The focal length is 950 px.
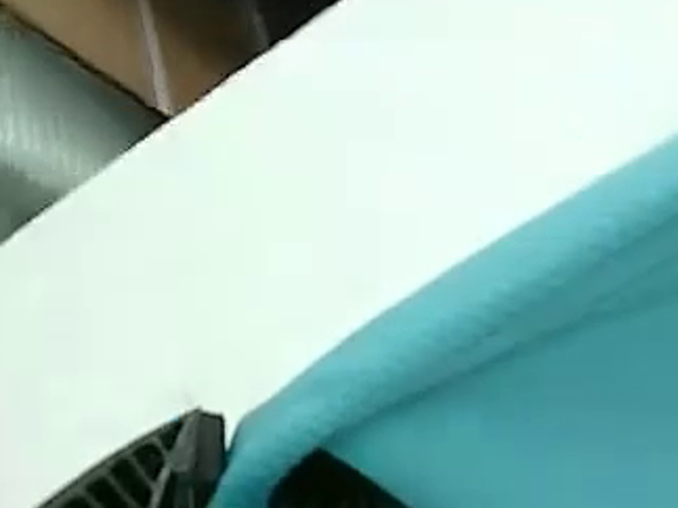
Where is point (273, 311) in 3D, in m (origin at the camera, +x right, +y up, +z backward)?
(-0.031, -0.028, -0.456)

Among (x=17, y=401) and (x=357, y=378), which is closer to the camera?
(x=357, y=378)

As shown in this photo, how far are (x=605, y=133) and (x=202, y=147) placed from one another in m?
0.230

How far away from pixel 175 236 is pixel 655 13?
0.858 ft

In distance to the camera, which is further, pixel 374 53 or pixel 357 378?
pixel 374 53

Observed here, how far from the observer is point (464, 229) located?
419 millimetres

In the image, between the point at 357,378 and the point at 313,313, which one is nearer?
the point at 357,378

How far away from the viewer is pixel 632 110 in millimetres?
400

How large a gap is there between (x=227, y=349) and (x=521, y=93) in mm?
182

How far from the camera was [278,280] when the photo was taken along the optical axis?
1.522 ft

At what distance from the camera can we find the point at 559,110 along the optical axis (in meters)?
0.419

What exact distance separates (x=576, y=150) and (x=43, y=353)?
0.317 m

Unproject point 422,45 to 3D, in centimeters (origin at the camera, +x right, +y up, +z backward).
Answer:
(4.1, 10.2, -47.7)

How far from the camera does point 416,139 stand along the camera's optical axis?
0.455 m

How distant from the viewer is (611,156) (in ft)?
1.301

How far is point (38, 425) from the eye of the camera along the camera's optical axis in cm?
51.5

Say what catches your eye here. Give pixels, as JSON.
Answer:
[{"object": "teal shirt", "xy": [658, 414]}]

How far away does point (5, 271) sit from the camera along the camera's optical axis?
0.593m
